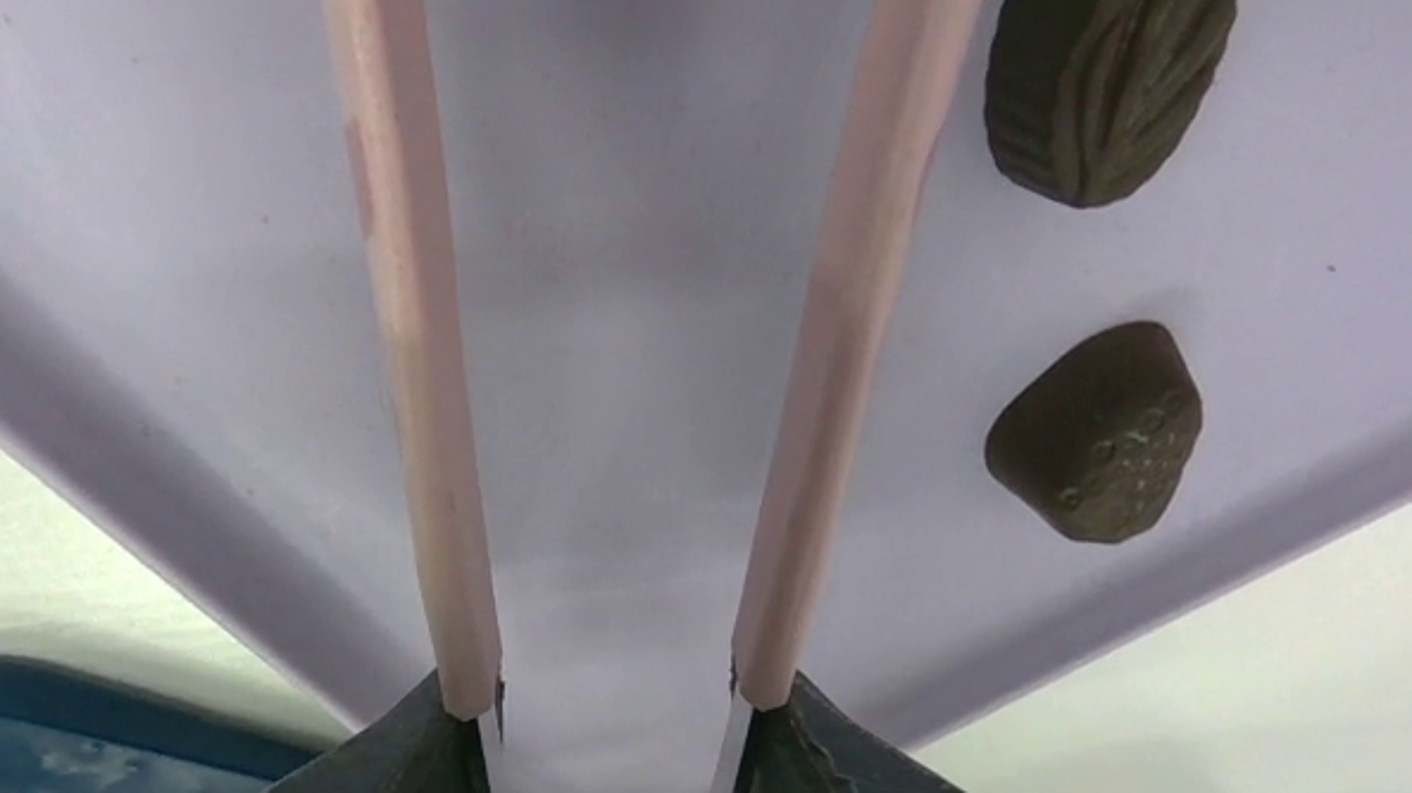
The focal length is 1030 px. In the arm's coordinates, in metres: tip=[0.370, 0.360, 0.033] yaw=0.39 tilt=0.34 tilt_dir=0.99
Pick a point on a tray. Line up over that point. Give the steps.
Tray: pixel (25, 151)
Spot straight below the gripper: (581, 571)
Error right in the image: about -0.057 m
Error up in the image: about 0.072 m
Image right, in the arm's axes = (cos(yaw), sin(yaw)) = (cos(0.39), sin(0.39)) = (0.925, 0.380)
Image up, in the arm's axes = (-sin(yaw), cos(yaw)) = (-0.380, 0.925)
Move = error right * image right + error up * image up = -0.057 * (0.925, 0.380) + 0.072 * (-0.380, 0.925) = (-0.080, 0.045) m
Target = tip + move = (0.370, 0.360) + (-0.080, 0.045) = (0.290, 0.405) m
Length of the move = sqrt((-0.080)^2 + 0.045^2) = 0.092 m
Lined up already (within 0.02 m)? 0.092 >= 0.02, so no
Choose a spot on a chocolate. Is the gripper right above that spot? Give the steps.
Chocolate: pixel (1110, 32)
Spot straight below the gripper: (581, 571)
Error right in the image: about 0.058 m
Error up in the image: about 0.080 m
Image right, in the arm's axes = (cos(yaw), sin(yaw)) = (cos(0.39), sin(0.39)) = (0.925, 0.380)
Image up, in the arm's axes = (-sin(yaw), cos(yaw)) = (-0.380, 0.925)
Move = error right * image right + error up * image up = 0.058 * (0.925, 0.380) + 0.080 * (-0.380, 0.925) = (0.023, 0.096) m
Target = tip + move = (0.370, 0.360) + (0.023, 0.096) = (0.393, 0.456) m
Length of the move = sqrt(0.023^2 + 0.096^2) = 0.099 m
Lined up (within 0.02 m)? 0.099 >= 0.02, so no
